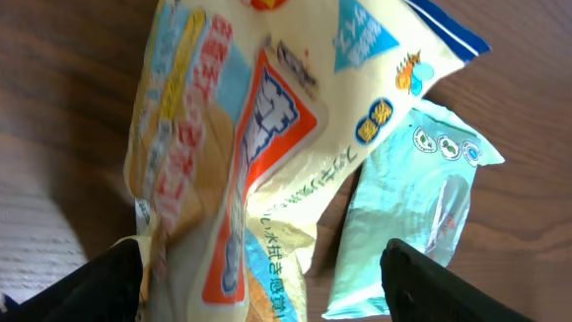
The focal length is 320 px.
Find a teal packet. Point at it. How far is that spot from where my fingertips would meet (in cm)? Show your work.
Where the fingertips would meet: pixel (255, 258), depth ≈ 9.5 cm
Teal packet: pixel (408, 206), depth ≈ 15.8 cm
Ahead = object depth - fingertip depth = 15.8 - 9.5 = 6.3 cm
Right of the fingertips ≈ 7.6 cm
Down from the fingertips ≈ -0.3 cm
Total distance = √(ahead² + right² + down²) = √(6.3² + 7.6² + (-0.3)²) = 9.9 cm
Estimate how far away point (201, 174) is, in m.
0.09
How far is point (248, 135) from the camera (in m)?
0.10
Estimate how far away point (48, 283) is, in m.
0.12
